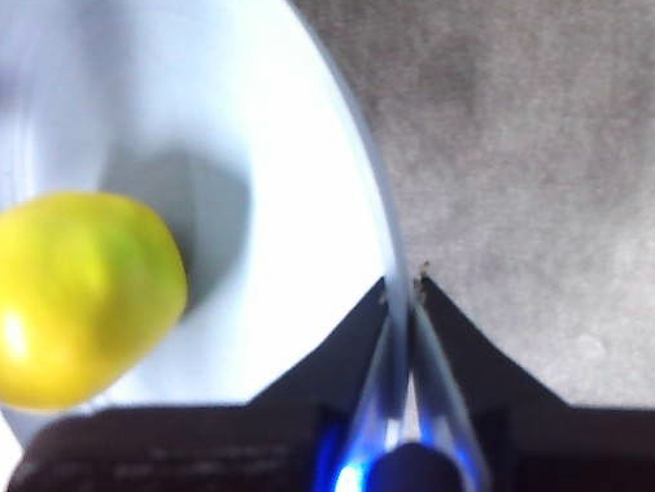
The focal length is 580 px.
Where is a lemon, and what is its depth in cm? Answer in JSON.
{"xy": [73, 299], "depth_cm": 15.4}
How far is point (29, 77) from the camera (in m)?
0.191
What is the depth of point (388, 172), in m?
0.232
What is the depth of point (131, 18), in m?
0.170
